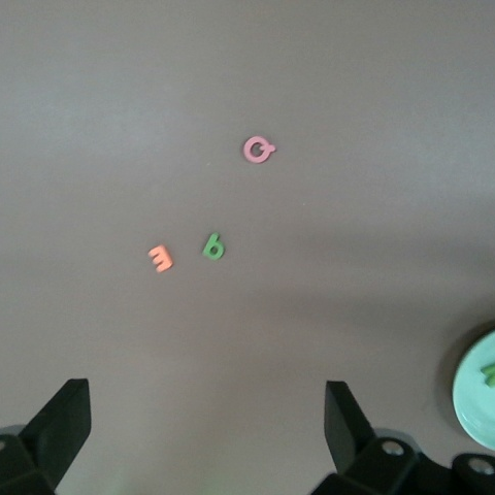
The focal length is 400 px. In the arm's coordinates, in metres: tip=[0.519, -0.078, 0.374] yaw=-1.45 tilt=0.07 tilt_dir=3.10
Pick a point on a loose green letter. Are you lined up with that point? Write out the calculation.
Loose green letter: at (213, 246)
Spot straight below the gripper: (227, 253)
Error right in the picture ≈ -0.018 m
Error up in the picture ≈ 0.010 m
Picture right, in the arm's axes = (cos(yaw), sin(yaw)) = (cos(-1.45), sin(-1.45)) = (0.121, -0.993)
Picture up, in the arm's axes = (-sin(yaw), cos(yaw)) = (0.993, 0.121)
Move = error right * picture right + error up * picture up = -0.018 * (0.121, -0.993) + 0.010 * (0.993, 0.121) = (0.008, 0.019) m
Goal = tip + move = (0.519, -0.078) + (0.008, 0.019) = (0.527, -0.059) m
Length of the move = sqrt(0.008^2 + 0.019^2) = 0.021 m
Lined up (within 0.02 m)? 0.021 >= 0.02, so no
